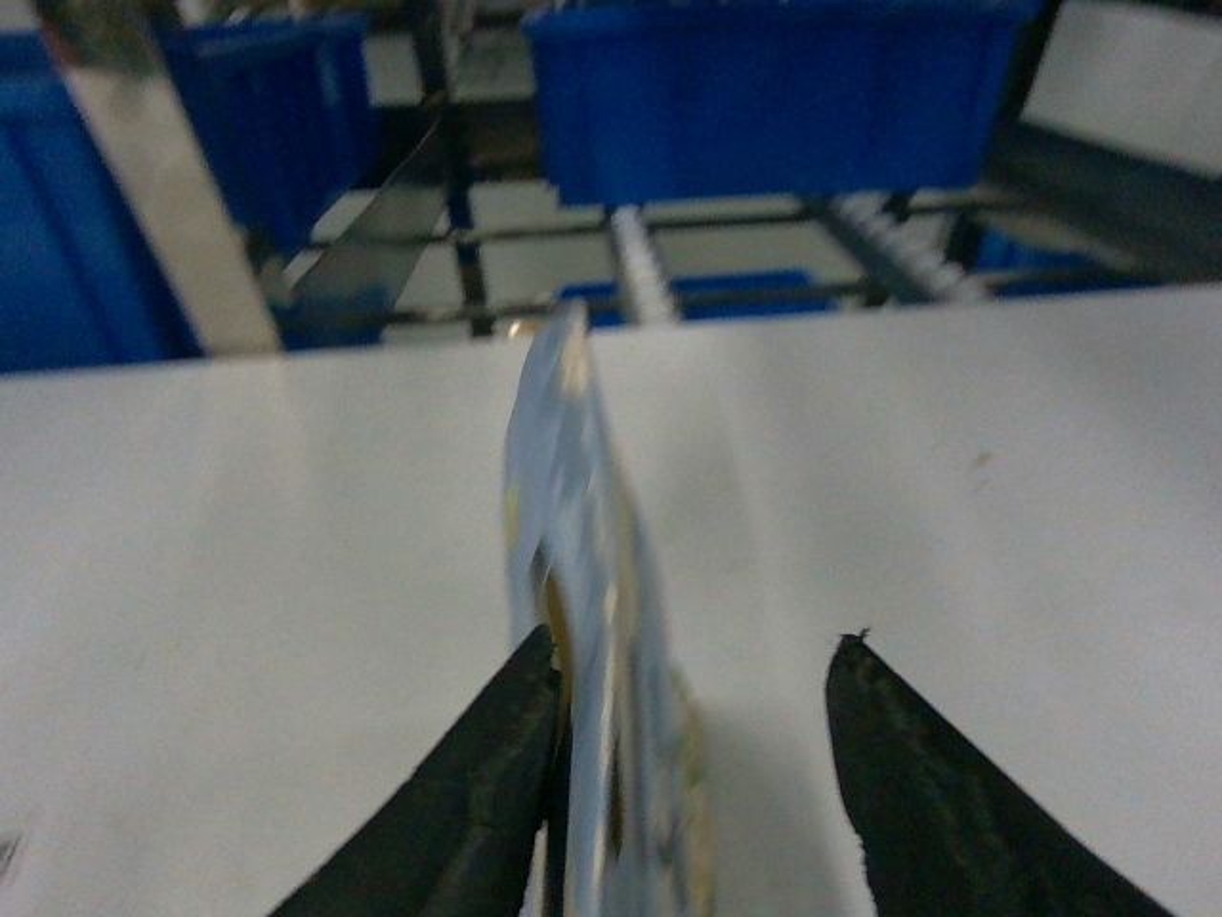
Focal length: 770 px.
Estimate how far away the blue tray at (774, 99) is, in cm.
77.0
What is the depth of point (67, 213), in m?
0.402
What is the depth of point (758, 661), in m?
0.260
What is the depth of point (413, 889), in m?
0.060
